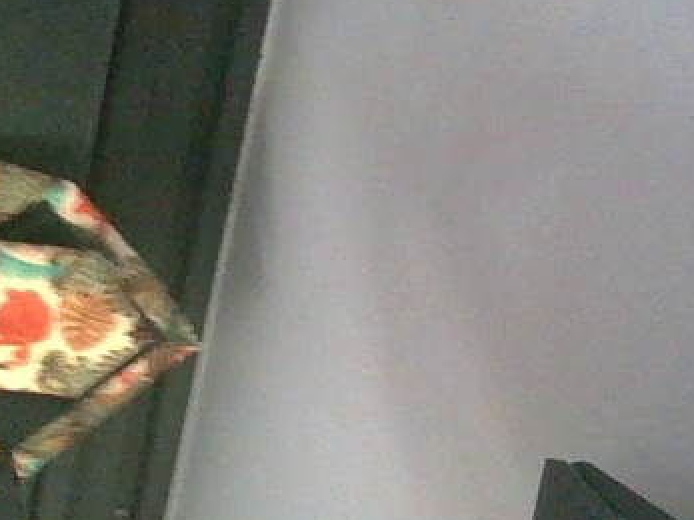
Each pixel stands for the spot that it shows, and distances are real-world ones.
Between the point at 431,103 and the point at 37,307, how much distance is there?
0.101 meters

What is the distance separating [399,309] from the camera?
17.7 centimetres

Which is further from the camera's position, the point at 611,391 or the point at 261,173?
the point at 261,173

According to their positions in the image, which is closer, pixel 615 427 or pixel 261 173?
pixel 615 427

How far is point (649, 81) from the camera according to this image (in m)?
0.125

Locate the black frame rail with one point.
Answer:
(207, 49)

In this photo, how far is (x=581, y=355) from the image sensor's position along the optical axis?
0.133 meters

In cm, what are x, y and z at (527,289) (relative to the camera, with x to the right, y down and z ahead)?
(3.2, 0.5, 14.4)

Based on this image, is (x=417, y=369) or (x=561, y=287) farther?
(x=417, y=369)

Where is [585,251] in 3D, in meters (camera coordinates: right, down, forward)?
(0.039, -0.002, 0.133)

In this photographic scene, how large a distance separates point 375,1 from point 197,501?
169 mm

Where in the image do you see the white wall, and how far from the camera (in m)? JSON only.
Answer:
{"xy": [589, 111], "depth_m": 0.135}

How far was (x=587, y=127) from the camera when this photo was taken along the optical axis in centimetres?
13.5

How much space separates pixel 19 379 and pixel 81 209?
0.142 ft

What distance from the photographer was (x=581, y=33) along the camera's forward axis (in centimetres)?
13.8

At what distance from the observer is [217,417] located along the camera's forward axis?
254 millimetres

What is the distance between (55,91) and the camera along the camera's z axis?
0.179 metres

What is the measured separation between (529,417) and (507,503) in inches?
0.66

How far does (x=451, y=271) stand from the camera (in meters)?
0.163
